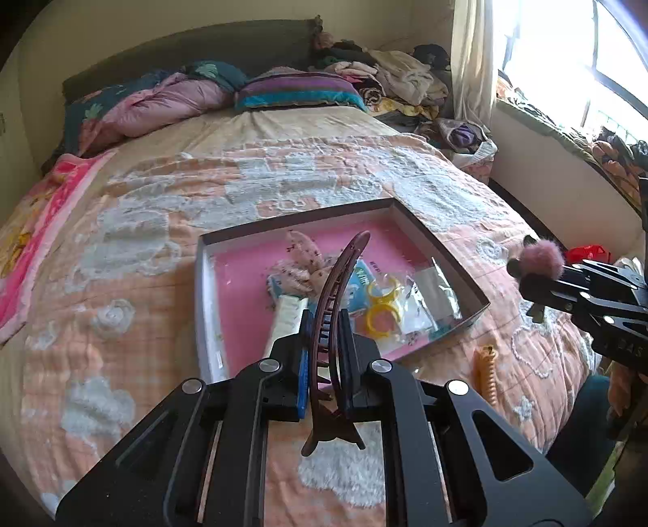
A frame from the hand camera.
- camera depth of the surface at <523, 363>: 22 cm
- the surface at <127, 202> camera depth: 42 cm
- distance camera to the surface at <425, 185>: 51 cm
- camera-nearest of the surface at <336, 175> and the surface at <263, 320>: the surface at <263, 320>
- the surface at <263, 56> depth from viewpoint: 136 cm
